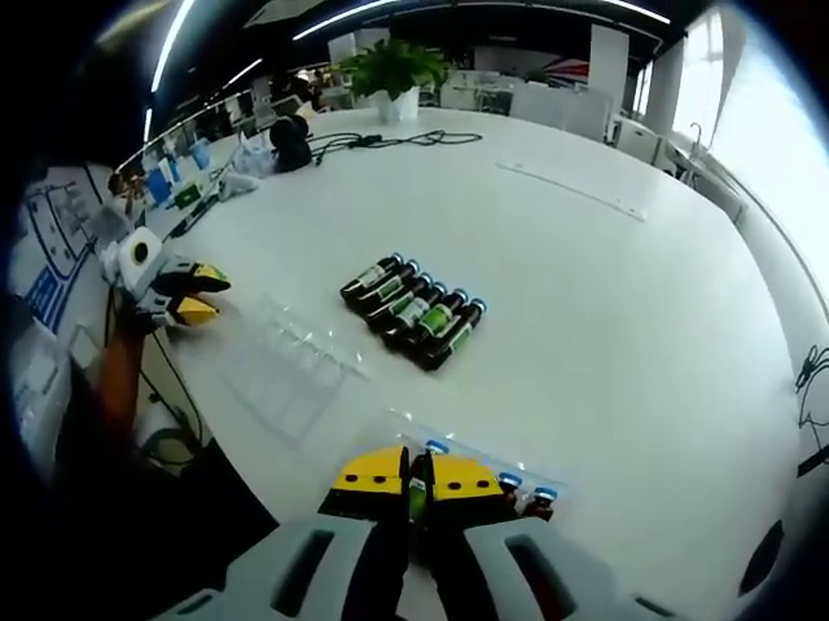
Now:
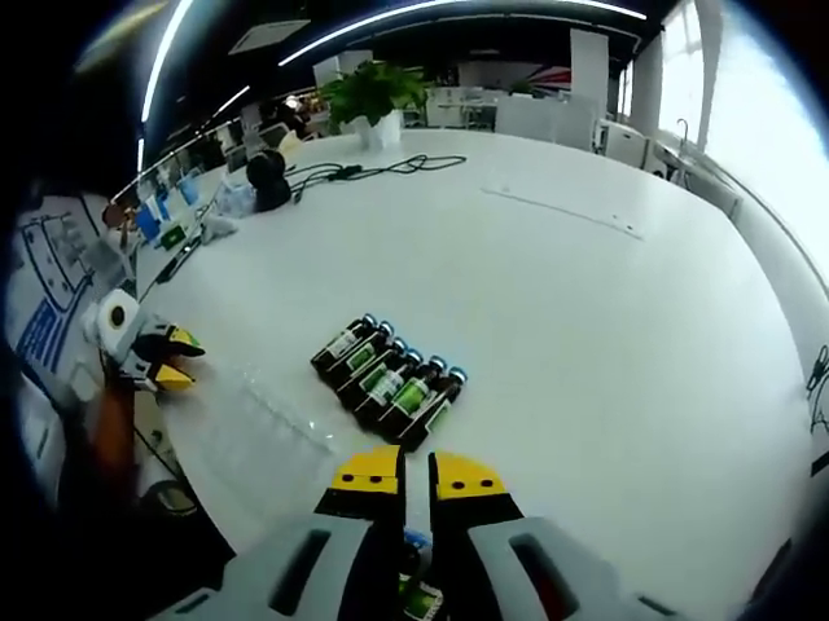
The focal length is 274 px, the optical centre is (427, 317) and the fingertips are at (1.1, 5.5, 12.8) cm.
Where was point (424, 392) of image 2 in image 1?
[448, 316]
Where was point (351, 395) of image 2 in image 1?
[380, 320]
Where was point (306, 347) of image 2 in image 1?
[332, 283]
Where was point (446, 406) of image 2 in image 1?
[468, 330]
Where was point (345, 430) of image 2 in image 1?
[373, 352]
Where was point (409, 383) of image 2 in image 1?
[435, 308]
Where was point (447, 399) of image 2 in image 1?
[469, 323]
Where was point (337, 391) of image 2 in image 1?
[366, 317]
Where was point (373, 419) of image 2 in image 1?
[401, 340]
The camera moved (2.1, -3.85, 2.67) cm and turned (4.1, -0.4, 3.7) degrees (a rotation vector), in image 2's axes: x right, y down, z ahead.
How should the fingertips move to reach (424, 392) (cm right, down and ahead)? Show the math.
Match in image 1: (448, 316)
Lens distortion: small
Without the rotation = (448, 316) rotated by (-4.1, 0.4, -3.7) degrees = (450, 334)
Parallax in y = 334 - 392 = -58 px
Pixels from centre = 334 - 317 = 17 px
Depth = (focal length * move down - pixels from centre * move ahead) / parallax = (274 * (-3.85) - 17 * 2.67) / (-58) = (-1054.9 - 45.39) / (-58) = -1100.29 / (-58) = 19.0 cm
Right of the camera = (x - centre x) * depth / focal length = (424 - 427) * 19.0 / 274 = -0.2 cm
Down from the camera = (y - centre y) * depth / focal length = (392 - 317) * 19.0 / 274 = 5.2 cm
From the fingertips = (right, down, depth) - fingertips = (-0.2, 5.2, 19.0) - (1.1, 5.5, 12.8) = (-1.3, -0.3, 6.2) cm
Would closing now pinch that exact spot? no
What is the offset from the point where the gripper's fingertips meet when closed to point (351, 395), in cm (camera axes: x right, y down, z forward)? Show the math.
Match in image 1: (380, 320)
Lens distortion: too large to triangulate
Estimated depth ≈ 19.3 cm
Right of the camera ≈ -5.6 cm
Down from the camera ≈ 5.8 cm
From the fingertips = (right, down, depth) - fingertips = (-5.6, 5.8, 19.3) - (1.1, 5.5, 12.8) = (-6.7, 0.3, 6.5) cm
Would closing now pinch that exact spot? no
